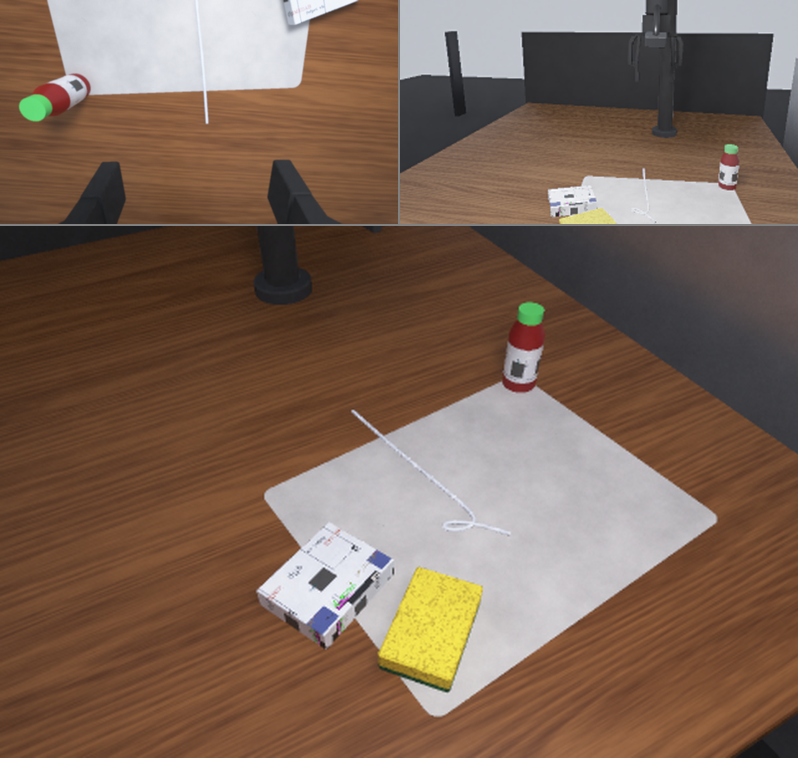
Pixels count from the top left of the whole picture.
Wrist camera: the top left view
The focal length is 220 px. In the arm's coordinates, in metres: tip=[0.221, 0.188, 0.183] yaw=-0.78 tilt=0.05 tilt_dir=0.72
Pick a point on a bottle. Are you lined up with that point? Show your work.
Bottle: at (55, 97)
Going straight down, the gripper lands at: (195, 72)
Gap right in the image: about -0.179 m
Gap up in the image: about -0.014 m
Image right, in the arm's axes = (cos(yaw), sin(yaw)) = (cos(-0.78), sin(-0.78)) = (0.711, -0.703)
Image up, in the arm's axes = (-sin(yaw), cos(yaw)) = (0.703, 0.711)
Move = gap right * image right + gap up * image up = -0.179 * (0.711, -0.703) + (-0.014) * (0.703, 0.711) = (-0.137, 0.116) m
Target = tip + move = (0.221, 0.188) + (-0.137, 0.116) = (0.084, 0.304) m
Length of the move = sqrt((-0.137)^2 + 0.116^2) = 0.180 m
Lined up (within 0.02 m)? 0.180 >= 0.02, so no
